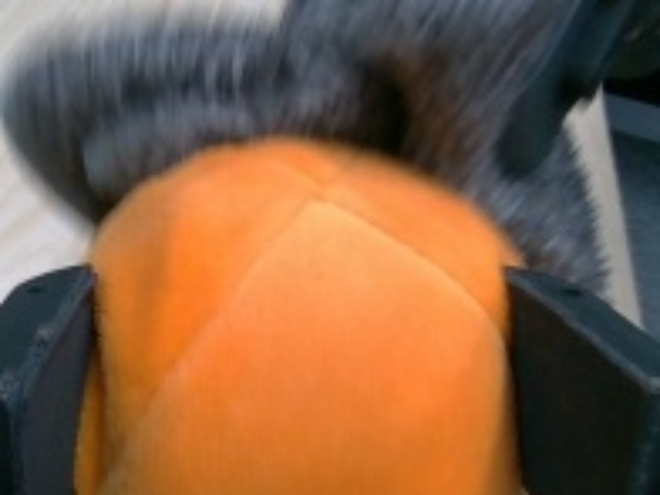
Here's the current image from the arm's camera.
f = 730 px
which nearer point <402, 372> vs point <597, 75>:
point <402, 372>
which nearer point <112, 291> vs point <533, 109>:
point <112, 291>
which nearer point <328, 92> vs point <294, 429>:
point <294, 429>
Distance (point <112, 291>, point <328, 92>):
5 centimetres
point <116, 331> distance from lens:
8 centimetres
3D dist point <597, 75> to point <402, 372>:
8 centimetres
